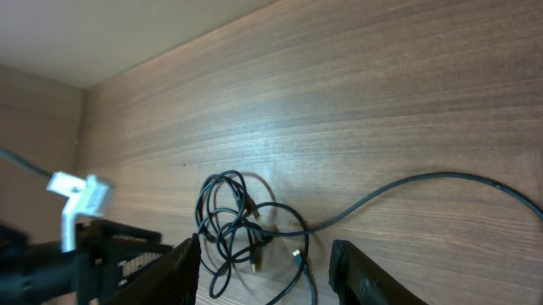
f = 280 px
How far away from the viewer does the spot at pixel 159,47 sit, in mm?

about 652 mm

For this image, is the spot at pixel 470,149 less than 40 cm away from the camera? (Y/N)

Y

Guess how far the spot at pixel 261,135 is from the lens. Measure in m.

about 0.46 m

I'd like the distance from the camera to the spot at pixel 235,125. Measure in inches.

about 20 in

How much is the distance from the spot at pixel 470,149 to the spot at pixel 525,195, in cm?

about 6 cm

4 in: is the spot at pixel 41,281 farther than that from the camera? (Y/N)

Y

